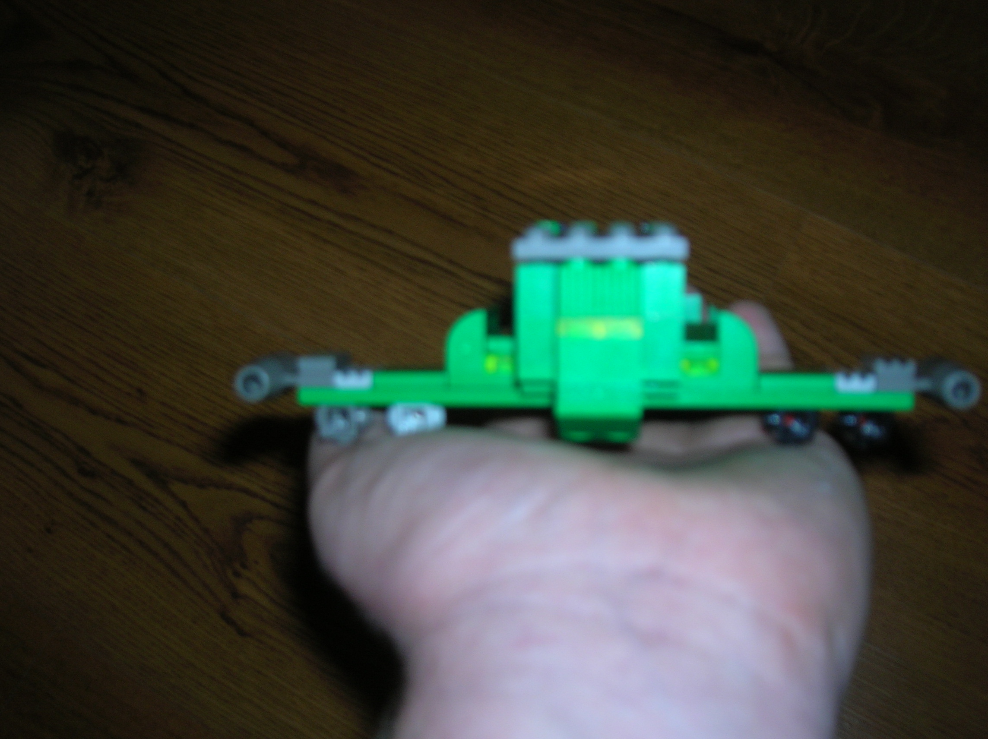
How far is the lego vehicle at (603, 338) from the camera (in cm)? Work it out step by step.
Opposite edges: (236, 374), (979, 383)
Physical span ≈ 16.5 cm
Span in the image = √((979 - 236)² + (383 - 374)²) = 743 px
Focal length ≈ 1080 px
Depth = focal length × physical span / span in the image = 1080 × 16.5 / 743 = 24.0 cm
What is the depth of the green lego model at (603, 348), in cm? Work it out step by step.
Opposite edges: (236, 372), (980, 381)
Physical span ≈ 16.5 cm
Span in the image = √((980 - 236)² + (381 - 372)²) = 744 px
Depth = focal length × physical span / span in the image = 1080 × 16.5 / 744 = 24.0 cm
